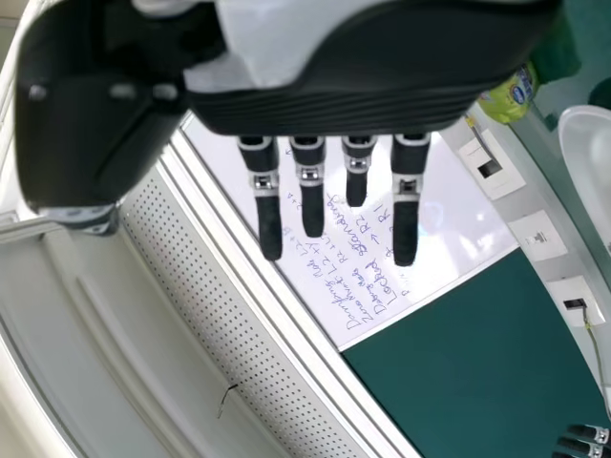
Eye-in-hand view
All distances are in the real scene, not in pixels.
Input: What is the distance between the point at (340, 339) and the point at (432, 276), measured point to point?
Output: 22.7cm
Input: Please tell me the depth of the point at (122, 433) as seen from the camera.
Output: 51.7cm
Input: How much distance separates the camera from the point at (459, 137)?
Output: 54.2cm
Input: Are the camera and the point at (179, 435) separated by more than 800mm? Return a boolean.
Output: false
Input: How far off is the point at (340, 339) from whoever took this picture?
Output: 69.2cm
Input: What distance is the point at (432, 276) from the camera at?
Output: 61.6cm
